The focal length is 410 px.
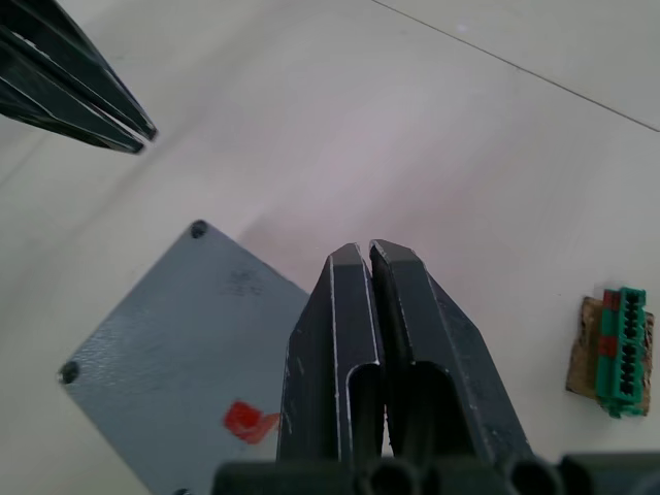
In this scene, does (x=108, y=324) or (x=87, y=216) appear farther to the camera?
(x=87, y=216)

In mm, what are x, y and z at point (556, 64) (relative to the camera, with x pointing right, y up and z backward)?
(129, 103, -227)

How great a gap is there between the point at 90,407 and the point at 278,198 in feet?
0.437

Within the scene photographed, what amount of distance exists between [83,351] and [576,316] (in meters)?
0.189

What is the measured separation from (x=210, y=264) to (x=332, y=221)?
80 mm

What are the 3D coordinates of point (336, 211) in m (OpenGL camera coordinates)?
(0.004, 0.017, -0.212)

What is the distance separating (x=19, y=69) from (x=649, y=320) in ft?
0.746

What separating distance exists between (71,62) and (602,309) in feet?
0.676

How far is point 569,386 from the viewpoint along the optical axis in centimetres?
15.3

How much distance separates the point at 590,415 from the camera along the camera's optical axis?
14.7 centimetres

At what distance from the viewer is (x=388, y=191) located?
211 mm

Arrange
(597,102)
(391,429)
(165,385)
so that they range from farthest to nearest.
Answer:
1. (597,102)
2. (165,385)
3. (391,429)

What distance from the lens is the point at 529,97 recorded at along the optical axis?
0.220m

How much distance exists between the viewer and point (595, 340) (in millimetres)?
157

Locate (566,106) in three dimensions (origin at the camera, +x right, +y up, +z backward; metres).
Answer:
(0.126, 0.073, -0.212)

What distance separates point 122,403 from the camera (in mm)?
129

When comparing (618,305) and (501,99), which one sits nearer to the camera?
(618,305)

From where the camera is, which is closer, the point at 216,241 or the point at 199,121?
the point at 216,241

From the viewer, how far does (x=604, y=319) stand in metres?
0.157

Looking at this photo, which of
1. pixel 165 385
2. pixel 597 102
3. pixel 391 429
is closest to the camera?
pixel 391 429

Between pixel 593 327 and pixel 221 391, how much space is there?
0.144 metres

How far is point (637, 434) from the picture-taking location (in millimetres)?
141

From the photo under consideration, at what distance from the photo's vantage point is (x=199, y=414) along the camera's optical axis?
0.122 m
